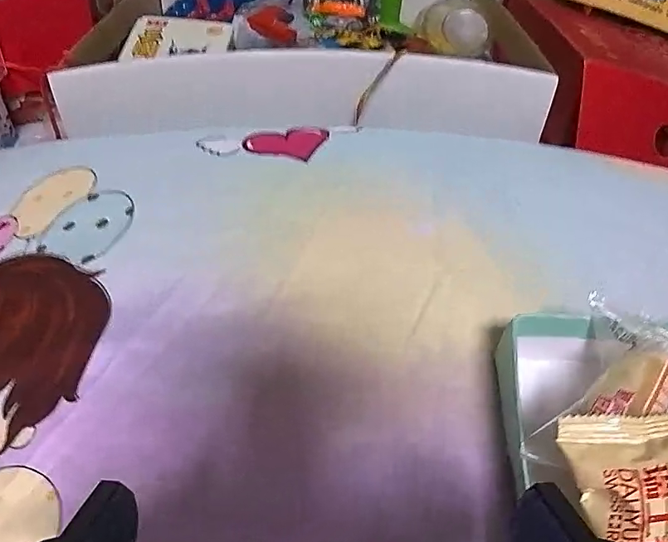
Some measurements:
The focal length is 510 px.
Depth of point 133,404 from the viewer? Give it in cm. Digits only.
20.3

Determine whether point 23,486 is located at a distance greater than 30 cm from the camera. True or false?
False.

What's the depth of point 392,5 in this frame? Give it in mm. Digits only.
561

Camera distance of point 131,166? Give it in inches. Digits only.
12.5

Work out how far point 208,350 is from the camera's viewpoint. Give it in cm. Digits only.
22.4

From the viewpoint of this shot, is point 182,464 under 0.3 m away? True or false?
True.

